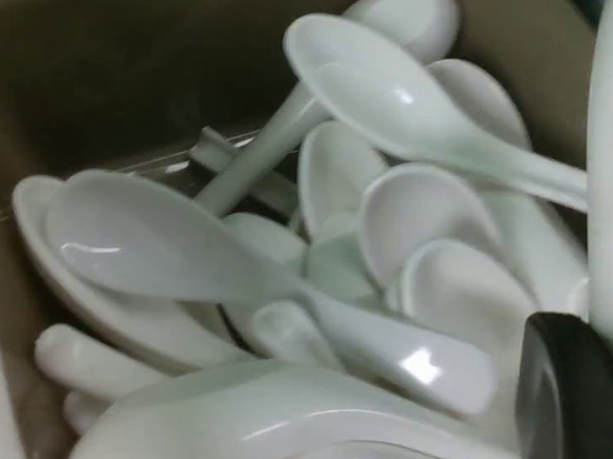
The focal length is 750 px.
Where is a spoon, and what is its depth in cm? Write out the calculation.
Pixel: (138, 237)
Opposite edges: (51, 207), (490, 362)
Size in the image = √((490 - 51)² + (362 - 207)²) = 466 px
True size ≈ 12.5 cm
Depth = focal length × true size / size in the image = 750 × 12.5 / 466 = 20.1 cm
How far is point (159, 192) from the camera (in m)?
0.221
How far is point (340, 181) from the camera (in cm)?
23.7
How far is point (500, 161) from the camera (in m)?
0.232
